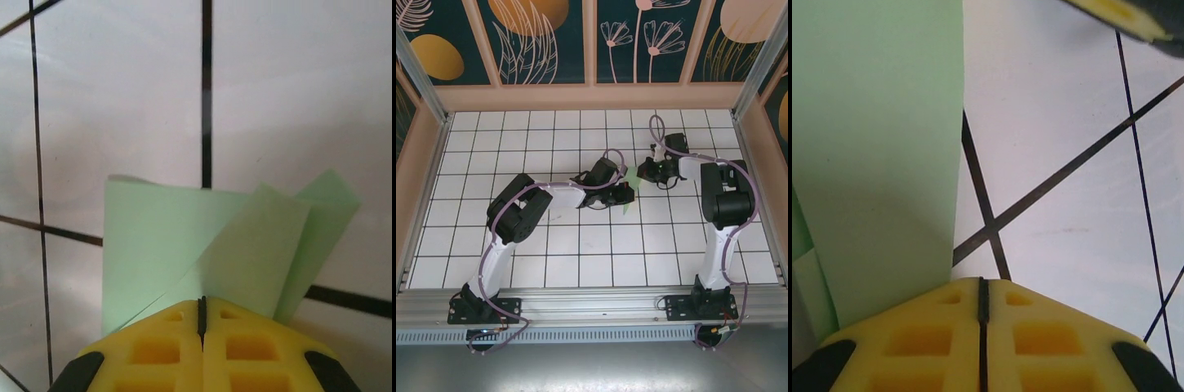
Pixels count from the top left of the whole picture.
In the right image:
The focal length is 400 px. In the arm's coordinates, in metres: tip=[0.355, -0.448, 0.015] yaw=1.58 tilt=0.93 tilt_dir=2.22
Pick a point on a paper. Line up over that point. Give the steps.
Paper: at (860, 113)
Where the gripper would land: (960, 291)
Gap right in the picture ≈ -0.029 m
Gap up in the picture ≈ 0.042 m
Picture right, in the arm's axes = (cos(yaw), sin(yaw)) = (cos(1.58), sin(1.58)) = (-0.009, 1.000)
Picture up, in the arm's axes = (-sin(yaw), cos(yaw)) = (-1.000, -0.009)
Move = gap right × picture right + gap up × picture up = -0.029 × (-0.009, 1.000) + 0.042 × (-1.000, -0.009) = (-0.042, -0.029) m
Target = tip + move = (0.355, -0.448) + (-0.042, -0.029) = (0.313, -0.477) m
Distance to move = √((-0.042)² + (-0.029)²) = 0.051 m
Already lined up (within 0.02 m)? 0.051 ≥ 0.02, so no
